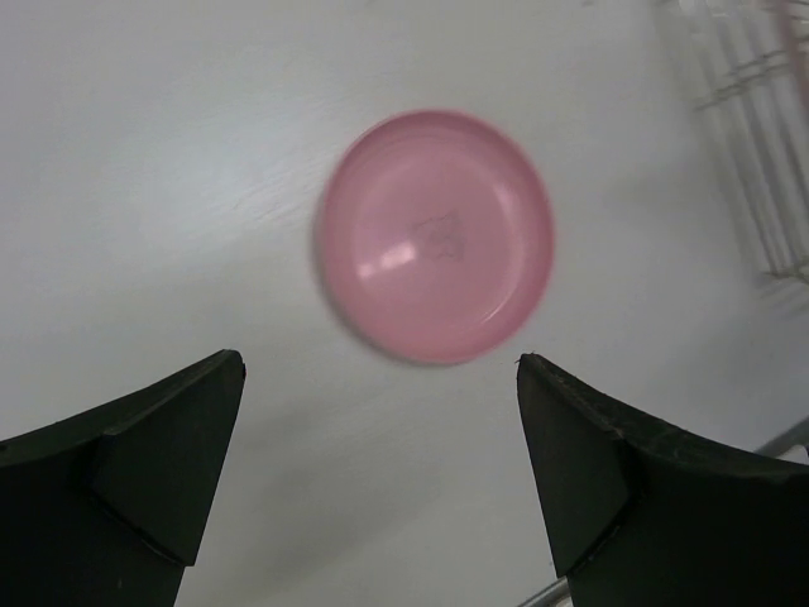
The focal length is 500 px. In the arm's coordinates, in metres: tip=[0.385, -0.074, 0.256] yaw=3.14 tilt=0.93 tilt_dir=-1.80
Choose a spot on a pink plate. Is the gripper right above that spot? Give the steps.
Pink plate: at (434, 234)
Going straight down, the gripper lands at: (300, 334)
Error right in the picture ≈ 0.108 m
Error up in the picture ≈ 0.081 m
Picture right, in the arm's axes = (cos(yaw), sin(yaw)) = (cos(3.14), sin(3.14)) = (-1.000, 0.002)
Picture up, in the arm's axes = (-sin(yaw), cos(yaw)) = (-0.002, -1.000)
Move = error right * picture right + error up * picture up = 0.108 * (-1.000, 0.002) + 0.081 * (-0.002, -1.000) = (-0.108, -0.081) m
Target = tip + move = (0.385, -0.074) + (-0.108, -0.081) = (0.277, -0.155) m
Length of the move = sqrt((-0.108)^2 + (-0.081)^2) = 0.135 m
Lined up (within 0.02 m)? 0.135 >= 0.02, so no
